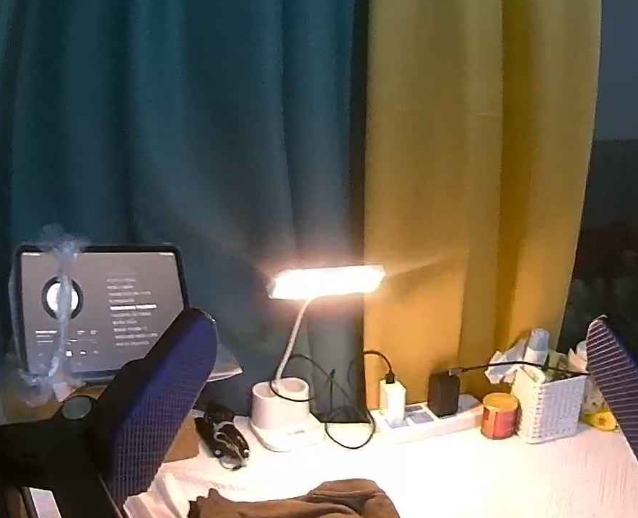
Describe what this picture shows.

A white desk in front of teal and yellow curtains holds a lamp, a tablet with its screen on, a power strip with plugs, a white basket and some brown fabric, with gripper fingers in the foreground.

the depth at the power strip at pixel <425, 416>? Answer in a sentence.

Its depth is about 26.7in.

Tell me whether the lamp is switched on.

Yes, it's on.

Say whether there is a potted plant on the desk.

No, there isn't.

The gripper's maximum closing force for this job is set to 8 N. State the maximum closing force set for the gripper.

8 N

